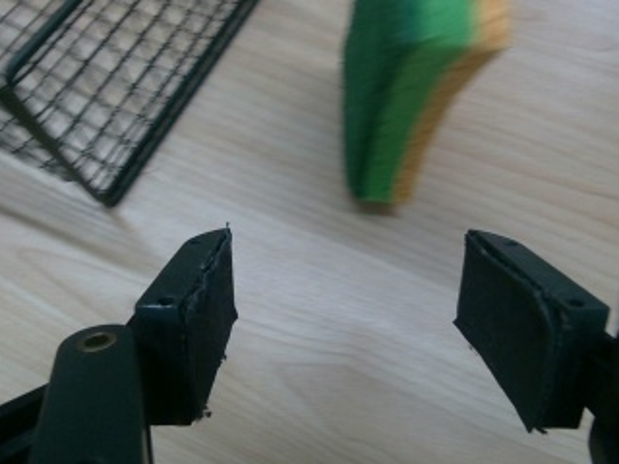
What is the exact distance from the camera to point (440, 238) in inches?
6.85

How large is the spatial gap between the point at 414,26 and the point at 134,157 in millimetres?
125

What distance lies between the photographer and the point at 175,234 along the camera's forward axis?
166mm

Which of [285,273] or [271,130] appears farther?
[271,130]

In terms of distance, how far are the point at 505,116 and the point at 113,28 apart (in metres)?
0.19

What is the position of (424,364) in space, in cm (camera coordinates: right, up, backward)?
(4.3, -4.9, -15.5)

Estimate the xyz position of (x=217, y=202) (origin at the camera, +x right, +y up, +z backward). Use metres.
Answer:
(-0.038, 0.012, -0.172)

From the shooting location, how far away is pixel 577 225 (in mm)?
181

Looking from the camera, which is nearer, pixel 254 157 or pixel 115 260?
pixel 115 260

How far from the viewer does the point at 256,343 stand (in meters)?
0.15

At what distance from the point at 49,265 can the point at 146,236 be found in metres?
0.04

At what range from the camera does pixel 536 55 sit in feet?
0.71

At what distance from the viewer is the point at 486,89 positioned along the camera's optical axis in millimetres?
204

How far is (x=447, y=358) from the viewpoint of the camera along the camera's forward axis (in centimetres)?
15.7

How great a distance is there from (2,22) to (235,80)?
0.371 ft

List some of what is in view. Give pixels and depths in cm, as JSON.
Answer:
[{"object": "sponge", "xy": [395, 107], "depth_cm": 11.5}, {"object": "basket", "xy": [95, 107], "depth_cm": 18.3}]

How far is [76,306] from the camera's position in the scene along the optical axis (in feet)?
0.50

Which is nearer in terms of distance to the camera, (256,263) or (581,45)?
(256,263)
